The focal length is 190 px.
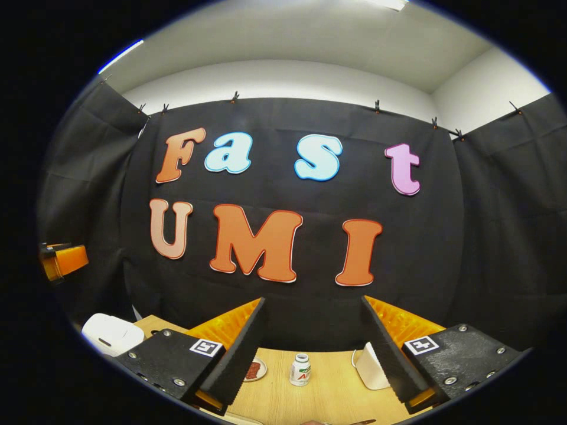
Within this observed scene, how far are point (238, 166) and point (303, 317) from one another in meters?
0.764

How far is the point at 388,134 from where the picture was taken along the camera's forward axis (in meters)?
0.728

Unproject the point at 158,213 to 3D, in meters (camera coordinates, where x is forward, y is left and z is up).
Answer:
(0.790, 0.629, -0.001)

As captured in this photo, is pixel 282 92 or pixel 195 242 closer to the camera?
pixel 195 242

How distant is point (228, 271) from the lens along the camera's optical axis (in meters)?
0.729

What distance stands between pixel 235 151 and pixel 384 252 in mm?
797

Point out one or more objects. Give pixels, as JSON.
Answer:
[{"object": "white rice cooker", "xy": [110, 333]}, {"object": "tabletop", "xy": [322, 401]}]

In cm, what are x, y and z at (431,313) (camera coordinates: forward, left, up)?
(56.0, -67.7, -55.7)

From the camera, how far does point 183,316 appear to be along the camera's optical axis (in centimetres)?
74.9

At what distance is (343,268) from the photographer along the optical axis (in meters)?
0.673

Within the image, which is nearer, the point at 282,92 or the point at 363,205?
the point at 363,205

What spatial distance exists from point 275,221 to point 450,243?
812 mm

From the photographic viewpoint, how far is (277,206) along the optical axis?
733mm

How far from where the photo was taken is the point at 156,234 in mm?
783

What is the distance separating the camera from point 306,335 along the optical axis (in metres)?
0.654

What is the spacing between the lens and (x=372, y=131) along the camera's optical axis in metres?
0.736

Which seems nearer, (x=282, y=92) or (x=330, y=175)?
(x=330, y=175)

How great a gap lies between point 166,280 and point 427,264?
1.249 metres
